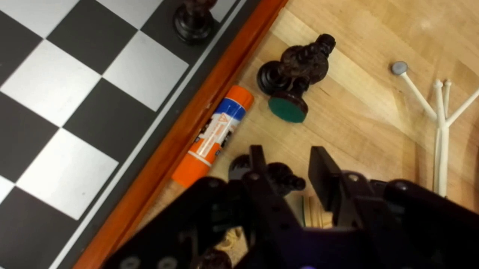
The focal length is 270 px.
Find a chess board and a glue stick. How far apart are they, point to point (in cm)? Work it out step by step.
Chess board: pixel (102, 75), depth ≈ 17.5 cm
Glue stick: pixel (220, 126), depth ≈ 19.3 cm
Difference in the image plane ≈ 8.1 cm
Depth difference = 19.3 − 17.5 = 1.8 cm
Total distance = √(difference in the image plane² + depth difference²) = √(8.1² + 1.8²) = 8.3 cm
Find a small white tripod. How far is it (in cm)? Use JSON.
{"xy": [438, 116], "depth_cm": 23.3}
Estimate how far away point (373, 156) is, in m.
0.245
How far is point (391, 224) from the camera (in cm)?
8.9
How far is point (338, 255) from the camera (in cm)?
8.3
